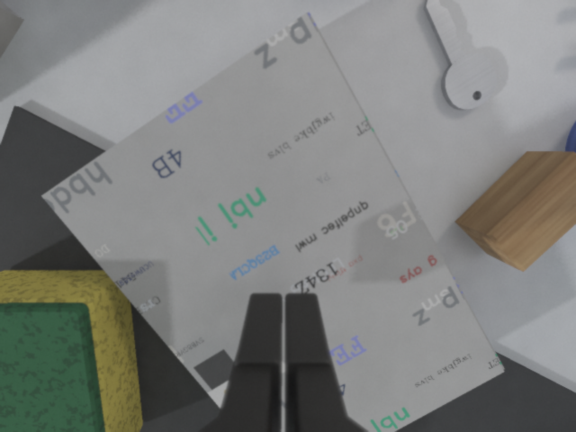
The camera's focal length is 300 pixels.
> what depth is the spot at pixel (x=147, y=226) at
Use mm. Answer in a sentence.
The camera is separated from the spot at pixel (x=147, y=226) by 116 mm.
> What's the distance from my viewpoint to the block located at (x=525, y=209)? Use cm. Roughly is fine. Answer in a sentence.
Relative to the camera, the block located at (x=525, y=209) sits at a depth of 12 cm.
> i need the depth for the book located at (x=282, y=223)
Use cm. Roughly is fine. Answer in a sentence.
In camera coordinates, the book located at (x=282, y=223) has a depth of 12 cm.
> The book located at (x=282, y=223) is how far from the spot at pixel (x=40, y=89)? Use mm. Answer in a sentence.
distance from the spot at pixel (x=40, y=89) to the book located at (x=282, y=223) is roughly 118 mm
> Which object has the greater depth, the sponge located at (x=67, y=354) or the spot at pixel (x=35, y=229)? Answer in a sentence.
Of the sponge located at (x=67, y=354) and the spot at pixel (x=35, y=229), the more remote from the camera is the spot at pixel (x=35, y=229).
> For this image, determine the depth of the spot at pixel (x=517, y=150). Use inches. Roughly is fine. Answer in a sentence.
The range from the camera to the spot at pixel (x=517, y=150) is 6 in.
